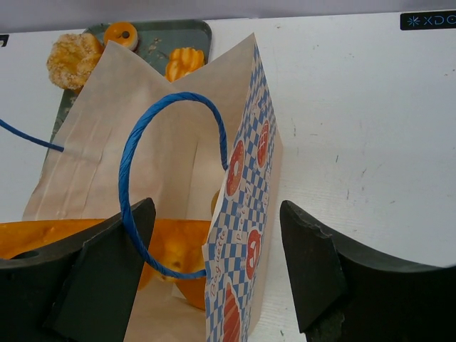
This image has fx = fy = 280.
Still short of the paper bag at pixel (178,171) after the jaws advance 0.3 metres straight ahead? No
How far do I need to slide sideways to line up with the paper bag at pixel (178,171)? Report lengths in meters. 0.07 metres left
